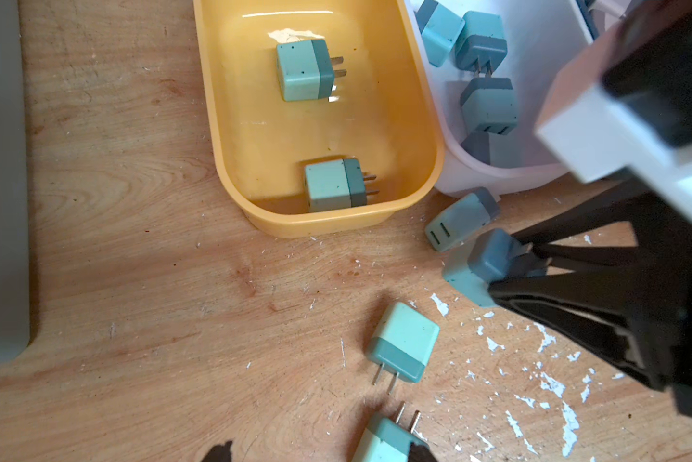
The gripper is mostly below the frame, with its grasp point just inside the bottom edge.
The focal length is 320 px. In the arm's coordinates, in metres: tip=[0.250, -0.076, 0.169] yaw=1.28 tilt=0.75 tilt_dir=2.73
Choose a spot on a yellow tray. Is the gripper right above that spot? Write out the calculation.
Yellow tray: at (375, 122)
Where the gripper would land: (292, 407)
Gap right in the picture ≈ 0.075 m
Gap up in the picture ≈ 0.237 m
Picture right, in the arm's axes = (cos(yaw), sin(yaw)) = (cos(1.28), sin(1.28)) = (0.287, 0.958)
Picture up, in the arm's axes = (-sin(yaw), cos(yaw)) = (-0.958, 0.287)
Move = gap right · picture right + gap up · picture up = 0.075 · (0.287, 0.958) + 0.237 · (-0.958, 0.287) = (-0.206, 0.140) m
Target = tip + move = (0.250, -0.076) + (-0.206, 0.140) = (0.044, 0.064) m
Length of the move = √((-0.206)² + 0.140²) = 0.249 m
Lined up (within 0.02 m)? 0.249 ≥ 0.02, so no
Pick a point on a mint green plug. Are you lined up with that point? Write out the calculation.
Mint green plug: at (382, 453)
Where the gripper would land: (292, 407)
Gap right in the picture ≈ 0.061 m
Gap up in the picture ≈ -0.027 m
Picture right, in the arm's axes = (cos(yaw), sin(yaw)) = (cos(1.28), sin(1.28)) = (0.287, 0.958)
Picture up, in the arm's axes = (-sin(yaw), cos(yaw)) = (-0.958, 0.287)
Move = gap right · picture right + gap up · picture up = 0.061 · (0.287, 0.958) + (-0.027) · (-0.958, 0.287) = (0.043, 0.051) m
Target = tip + move = (0.250, -0.076) + (0.043, 0.051) = (0.293, -0.025) m
Length of the move = √(0.043² + 0.051²) = 0.067 m
Lined up (within 0.02 m)? 0.067 ≥ 0.02, so no
